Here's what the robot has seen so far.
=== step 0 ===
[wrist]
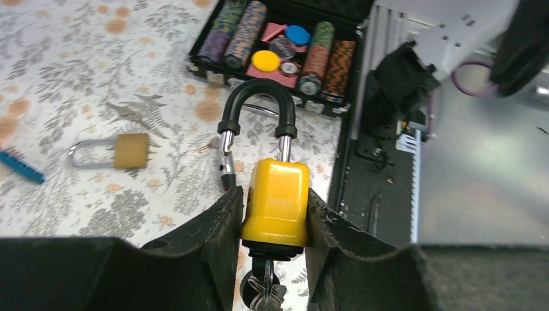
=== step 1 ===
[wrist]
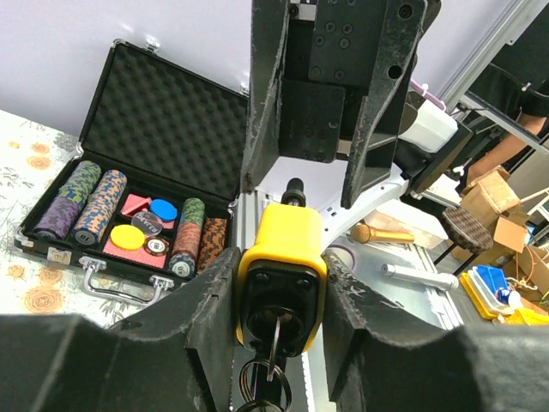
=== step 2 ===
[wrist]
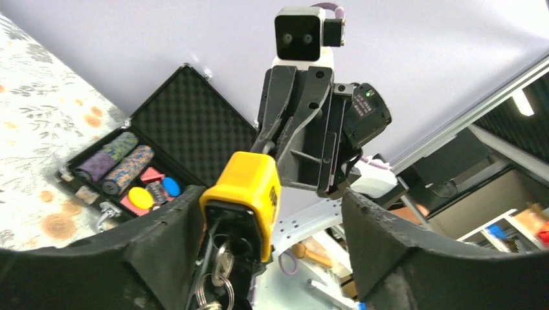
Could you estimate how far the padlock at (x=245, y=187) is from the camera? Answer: About 11.9 centimeters
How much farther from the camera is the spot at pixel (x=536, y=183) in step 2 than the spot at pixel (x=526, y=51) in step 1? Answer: 289.1 centimeters
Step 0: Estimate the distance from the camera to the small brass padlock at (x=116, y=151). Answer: About 42.2 centimeters
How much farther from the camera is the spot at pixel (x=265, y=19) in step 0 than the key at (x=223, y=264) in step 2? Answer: 44.3 centimeters
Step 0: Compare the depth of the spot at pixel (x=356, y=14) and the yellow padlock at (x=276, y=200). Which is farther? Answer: The spot at pixel (x=356, y=14)
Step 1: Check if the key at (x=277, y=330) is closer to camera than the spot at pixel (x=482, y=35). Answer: Yes
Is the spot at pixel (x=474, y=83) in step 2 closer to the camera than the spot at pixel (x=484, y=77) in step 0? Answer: No
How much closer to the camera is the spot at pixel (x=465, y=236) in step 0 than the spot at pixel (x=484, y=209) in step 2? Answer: 346.3 centimeters
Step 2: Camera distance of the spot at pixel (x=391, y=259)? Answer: About 8.3 centimeters
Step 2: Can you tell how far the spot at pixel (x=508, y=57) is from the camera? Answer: About 71.7 centimeters
